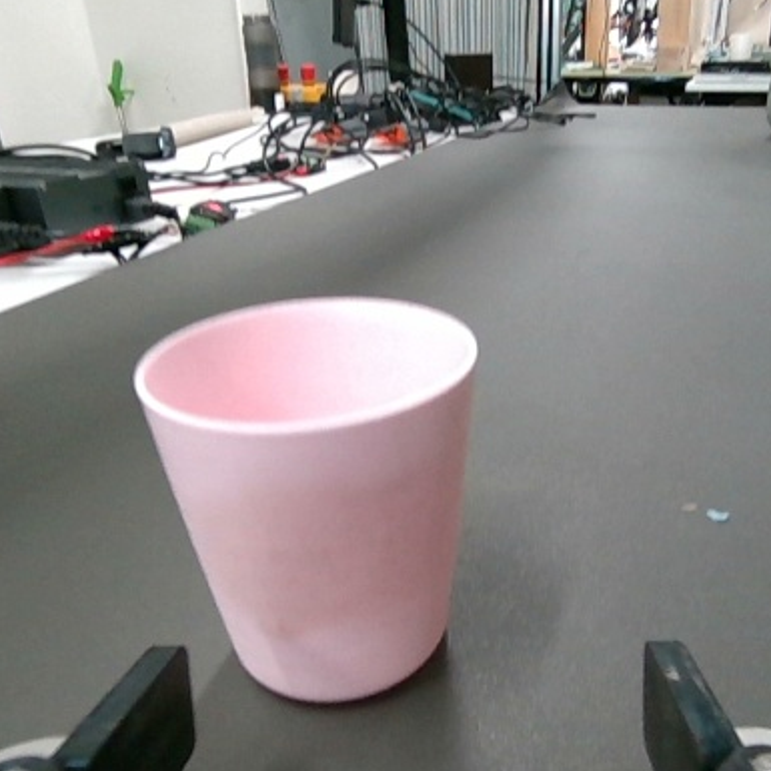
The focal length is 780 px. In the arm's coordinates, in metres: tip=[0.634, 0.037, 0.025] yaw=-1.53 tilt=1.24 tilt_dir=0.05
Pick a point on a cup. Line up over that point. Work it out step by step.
Cup: pixel (311, 491)
Going straight down, the gripper lands at: (429, 766)
Gap right in the picture ≈ -0.019 m
Gap up in the picture ≈ 0.007 m
Picture right, in the arm's axes = (cos(yaw), sin(yaw)) = (cos(-1.53), sin(-1.53)) = (0.041, -0.999)
Picture up, in the arm's axes = (-sin(yaw), cos(yaw)) = (0.999, 0.041)
Move = gap right × picture right + gap up × picture up = -0.019 × (0.041, -0.999) + 0.007 × (0.999, 0.041) = (0.006, 0.019) m
Goal = tip + move = (0.634, 0.037) + (0.006, 0.019) = (0.640, 0.056) m
Distance to move = √(0.006² + 0.019²) = 0.01992 m
Lined up to begin with (within 0.02 m)? 0.01992 < 0.02, so yes
